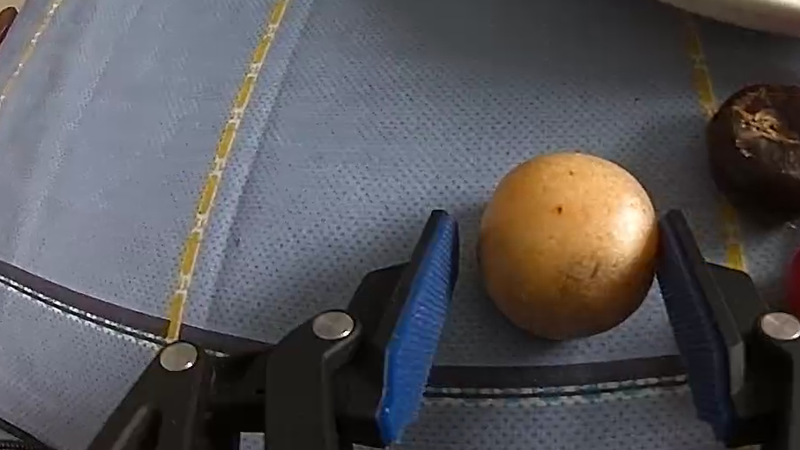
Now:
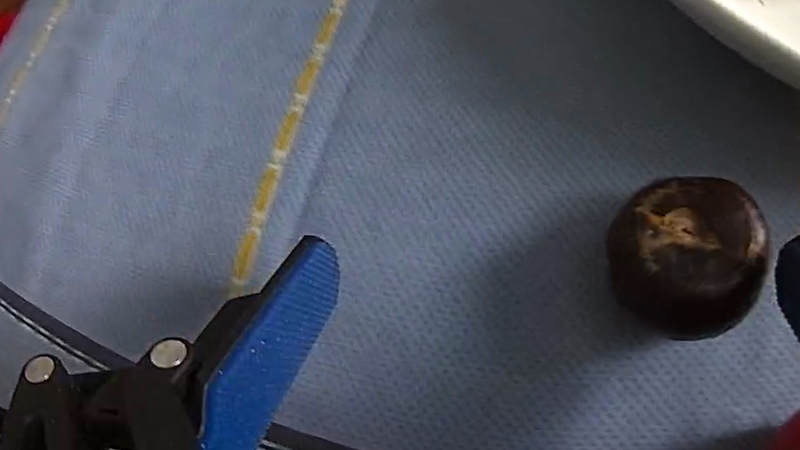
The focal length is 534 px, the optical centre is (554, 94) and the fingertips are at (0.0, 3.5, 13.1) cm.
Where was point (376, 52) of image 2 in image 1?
[318, 25]
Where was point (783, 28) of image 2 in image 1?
out of view
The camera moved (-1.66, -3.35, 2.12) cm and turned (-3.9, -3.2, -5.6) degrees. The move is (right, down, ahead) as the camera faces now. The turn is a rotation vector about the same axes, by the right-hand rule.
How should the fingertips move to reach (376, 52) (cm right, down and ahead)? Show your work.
Same point in image 1: (318, 25)
Lens distortion: too large to triangulate
Estimated depth ≈ 16.7 cm
Right of the camera ≈ -5.8 cm
Down from the camera ≈ -1.4 cm
From the fingertips = (right, down, depth) − fingertips = (-5.8, -1.4, 16.7) − (0.0, 3.5, 13.1) = (-5.8, -4.9, 3.6) cm
Between the fingers? no
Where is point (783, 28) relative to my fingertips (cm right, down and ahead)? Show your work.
Same point in image 1: out of view, so can't triangulate
Estimated depth ≈ 16.5 cm
Right of the camera ≈ 7.6 cm
Down from the camera ≈ -2.2 cm
From the fingertips = (right, down, depth) − fingertips = (7.6, -2.2, 16.5) − (0.0, 3.5, 13.1) = (7.6, -5.7, 3.4) cm
Between the fingers? no
